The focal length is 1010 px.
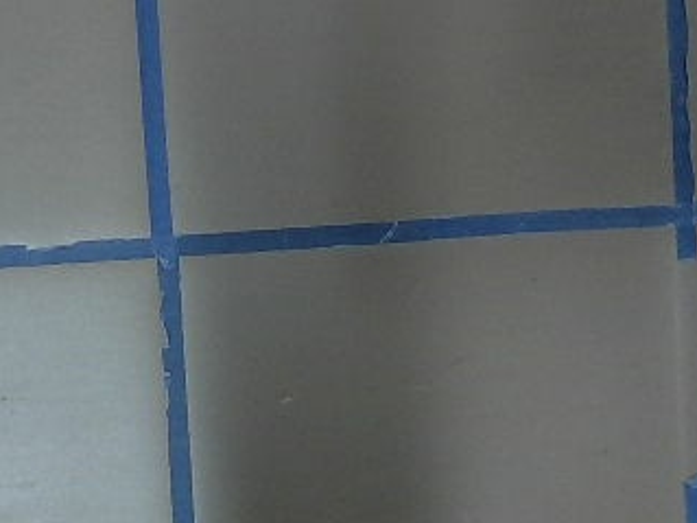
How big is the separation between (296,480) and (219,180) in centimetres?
14.3

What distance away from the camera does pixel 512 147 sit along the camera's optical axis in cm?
47.9

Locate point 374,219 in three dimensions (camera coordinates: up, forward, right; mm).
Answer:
(19, 472, 12)

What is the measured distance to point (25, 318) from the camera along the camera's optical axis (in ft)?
1.485

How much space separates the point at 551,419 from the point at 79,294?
8.94 inches

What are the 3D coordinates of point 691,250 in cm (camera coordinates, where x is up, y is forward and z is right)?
(0.5, 49.2, 15.9)

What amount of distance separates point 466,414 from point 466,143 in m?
0.126

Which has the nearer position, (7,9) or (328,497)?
(7,9)

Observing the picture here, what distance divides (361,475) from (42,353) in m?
0.158

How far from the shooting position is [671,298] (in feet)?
1.613

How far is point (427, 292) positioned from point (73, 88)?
18.8 centimetres

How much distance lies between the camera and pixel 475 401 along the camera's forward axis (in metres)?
0.482

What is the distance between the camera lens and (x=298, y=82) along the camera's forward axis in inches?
18.28

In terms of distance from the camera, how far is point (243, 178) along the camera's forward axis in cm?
46.3

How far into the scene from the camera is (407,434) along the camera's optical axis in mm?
478

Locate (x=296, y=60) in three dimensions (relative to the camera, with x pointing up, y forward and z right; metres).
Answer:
(0.092, 0.464, -0.024)

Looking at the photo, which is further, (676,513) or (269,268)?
(676,513)

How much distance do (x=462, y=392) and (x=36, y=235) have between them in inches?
8.27

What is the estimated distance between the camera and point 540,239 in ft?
1.582

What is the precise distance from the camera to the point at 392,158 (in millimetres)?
472
